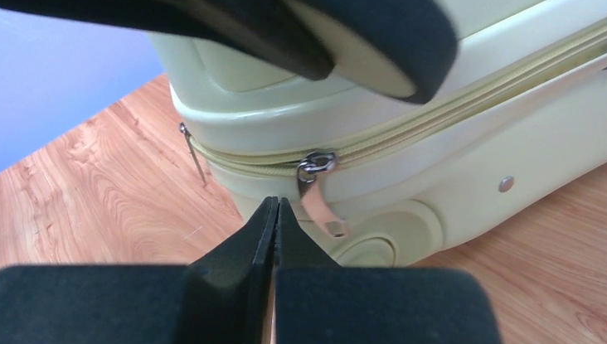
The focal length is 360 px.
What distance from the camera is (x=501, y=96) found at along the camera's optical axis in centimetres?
16.0

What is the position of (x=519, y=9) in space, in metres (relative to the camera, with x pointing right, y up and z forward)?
(0.089, 0.067, 0.147)

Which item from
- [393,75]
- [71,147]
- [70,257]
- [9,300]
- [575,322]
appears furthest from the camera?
[71,147]

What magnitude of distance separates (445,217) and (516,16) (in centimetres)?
10.8

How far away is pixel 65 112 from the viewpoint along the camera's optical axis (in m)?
0.624

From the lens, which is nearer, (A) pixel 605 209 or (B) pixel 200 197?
(A) pixel 605 209

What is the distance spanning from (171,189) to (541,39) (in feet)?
1.271

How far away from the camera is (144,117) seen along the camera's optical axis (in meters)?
0.565

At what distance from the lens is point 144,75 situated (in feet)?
2.224

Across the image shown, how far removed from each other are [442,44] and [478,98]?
110 mm

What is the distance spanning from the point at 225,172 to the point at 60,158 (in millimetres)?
510

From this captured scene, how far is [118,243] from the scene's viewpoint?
38.6cm

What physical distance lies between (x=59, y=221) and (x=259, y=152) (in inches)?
16.30

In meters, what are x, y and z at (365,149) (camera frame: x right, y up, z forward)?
(0.025, 0.009, 0.147)

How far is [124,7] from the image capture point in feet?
0.245

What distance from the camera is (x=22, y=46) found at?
0.547 metres

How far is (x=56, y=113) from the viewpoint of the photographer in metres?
0.616

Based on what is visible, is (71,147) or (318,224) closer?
(318,224)

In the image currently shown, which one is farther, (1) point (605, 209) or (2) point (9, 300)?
(1) point (605, 209)

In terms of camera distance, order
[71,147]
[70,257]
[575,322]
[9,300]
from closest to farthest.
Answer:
[9,300] < [575,322] < [70,257] < [71,147]

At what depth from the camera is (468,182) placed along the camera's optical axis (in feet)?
0.637

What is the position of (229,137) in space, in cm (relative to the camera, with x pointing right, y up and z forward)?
(-3.0, 1.4, 14.3)

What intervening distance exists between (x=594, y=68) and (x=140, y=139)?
1.696ft
